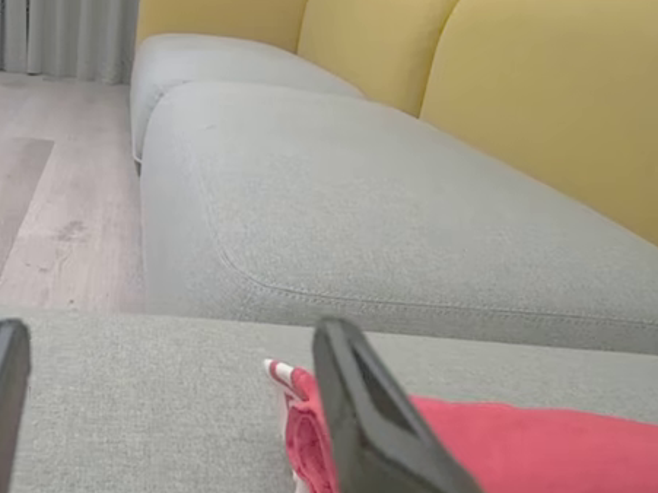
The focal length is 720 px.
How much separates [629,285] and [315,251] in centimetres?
30.3

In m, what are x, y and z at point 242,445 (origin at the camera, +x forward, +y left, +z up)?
(0.303, 0.037, -0.086)

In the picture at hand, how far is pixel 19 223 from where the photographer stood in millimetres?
1496

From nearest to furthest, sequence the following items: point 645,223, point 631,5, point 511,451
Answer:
point 511,451 → point 645,223 → point 631,5

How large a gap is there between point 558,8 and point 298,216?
78.9 cm

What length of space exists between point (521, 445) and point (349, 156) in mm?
718

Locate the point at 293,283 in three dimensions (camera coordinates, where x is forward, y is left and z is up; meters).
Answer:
(0.616, 0.031, -0.032)

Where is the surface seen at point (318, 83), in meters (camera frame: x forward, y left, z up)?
(1.799, 0.032, 0.396)

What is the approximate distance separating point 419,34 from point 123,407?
5.160 feet

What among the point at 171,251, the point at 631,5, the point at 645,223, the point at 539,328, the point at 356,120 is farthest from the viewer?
the point at 356,120

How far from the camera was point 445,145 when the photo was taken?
48.11 inches

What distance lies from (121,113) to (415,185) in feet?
7.246

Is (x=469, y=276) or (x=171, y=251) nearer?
(x=469, y=276)

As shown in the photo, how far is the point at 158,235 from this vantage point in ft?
3.257

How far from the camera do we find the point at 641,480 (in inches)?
10.77

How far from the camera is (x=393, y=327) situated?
626 millimetres

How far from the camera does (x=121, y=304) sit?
1.234 meters

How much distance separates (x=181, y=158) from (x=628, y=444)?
832 mm

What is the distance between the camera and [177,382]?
1.139 ft

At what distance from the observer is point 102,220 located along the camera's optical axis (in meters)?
1.624

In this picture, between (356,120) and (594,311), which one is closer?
(594,311)

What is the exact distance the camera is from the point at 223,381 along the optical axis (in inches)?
14.03

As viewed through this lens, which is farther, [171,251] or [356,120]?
[356,120]
